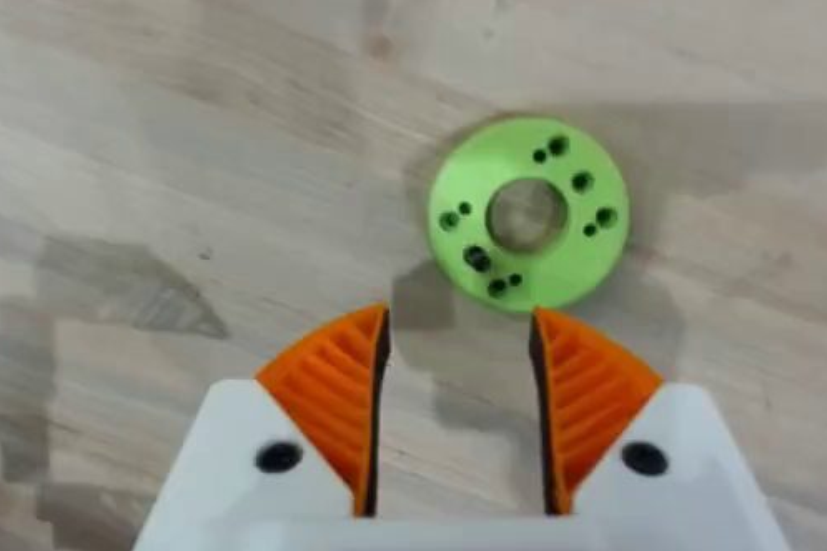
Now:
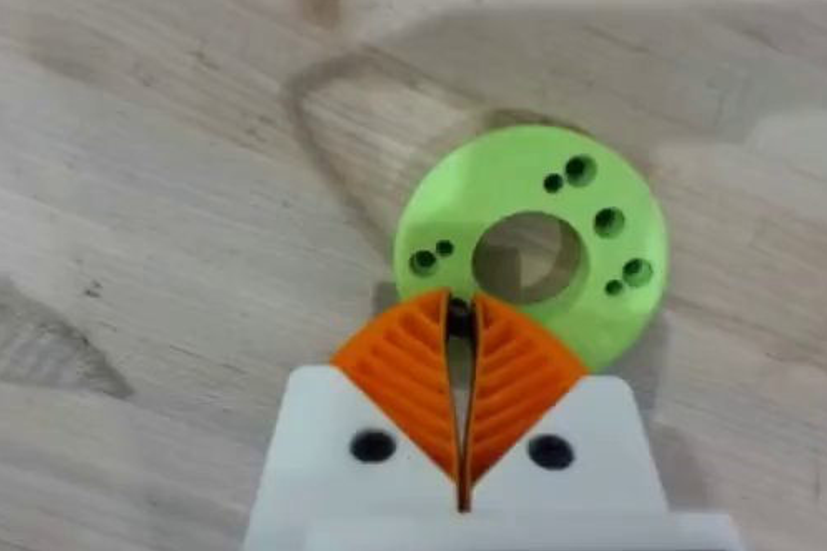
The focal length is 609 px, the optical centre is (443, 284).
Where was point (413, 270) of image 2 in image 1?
[442, 228]
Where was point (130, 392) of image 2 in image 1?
[228, 334]
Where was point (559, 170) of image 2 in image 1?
[543, 146]
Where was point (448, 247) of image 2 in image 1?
[467, 207]
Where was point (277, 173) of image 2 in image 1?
[343, 163]
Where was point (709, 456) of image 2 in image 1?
[678, 378]
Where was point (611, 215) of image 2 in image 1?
[584, 177]
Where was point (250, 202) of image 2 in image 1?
[323, 184]
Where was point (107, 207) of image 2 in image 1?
[221, 191]
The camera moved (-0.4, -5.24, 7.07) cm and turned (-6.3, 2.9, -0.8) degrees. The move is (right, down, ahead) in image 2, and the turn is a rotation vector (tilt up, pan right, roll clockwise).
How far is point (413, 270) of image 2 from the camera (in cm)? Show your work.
In image 1: (442, 228)
Lens distortion: small
Corrected for the turn = (442, 228) rotated by (6.3, -2.9, 0.8) degrees = (412, 159)
Disparity in y = 159 - 270 = -111 px
Pixels from centre = 159 - 284 = -125 px
Depth = (focal length * move down - pixels from centre * move ahead) / disparity = (609 * (-5.24) - (-125) * 7.07) / (-111) = (-3191.16 - (-883.75)) / (-111) = -2307.41 / (-111) = 20.8 cm
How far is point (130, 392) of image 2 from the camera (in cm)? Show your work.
In image 1: (228, 334)
Lens distortion: small
Corrected for the turn = (228, 334) rotated by (6.3, -2.9, 0.8) degrees = (193, 264)
Disparity in y = 264 - 392 = -128 px
Pixels from centre = 264 - 284 = -20 px
Depth = (focal length * move down - pixels from centre * move ahead) / disparity = (609 * (-5.24) - (-20) * 7.07) / (-128) = (-3191.16 - (-141.4)) / (-128) = -3049.76 / (-128) = 23.8 cm
